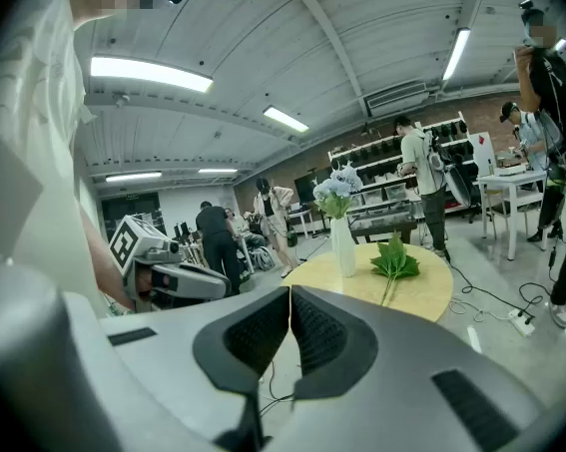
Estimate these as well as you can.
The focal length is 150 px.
Query: Estimate depth: pixel (310, 150). [meters] Number only.
Result: 3.94
Query: Depth-wise, pixel (322, 151) or pixel (216, 145): which comes first?
Result: pixel (216, 145)
Query: What's the camera's distance to pixel (371, 129), in meters? Number only.
Result: 2.59
Query: Distance of pixel (358, 104) relative to pixel (394, 146), in meters? Number only.
Result: 1.31
